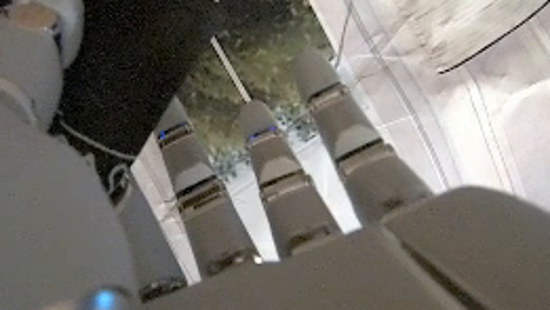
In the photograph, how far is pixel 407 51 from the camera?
0.392m

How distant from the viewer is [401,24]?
39.0 cm

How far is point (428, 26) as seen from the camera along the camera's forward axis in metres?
0.394

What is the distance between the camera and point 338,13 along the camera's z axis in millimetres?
378

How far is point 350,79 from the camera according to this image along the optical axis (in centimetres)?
38.5

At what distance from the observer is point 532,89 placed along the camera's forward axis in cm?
41.7

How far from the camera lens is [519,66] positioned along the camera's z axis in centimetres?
41.2

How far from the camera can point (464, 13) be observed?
400mm

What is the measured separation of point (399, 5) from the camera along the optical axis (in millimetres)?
388
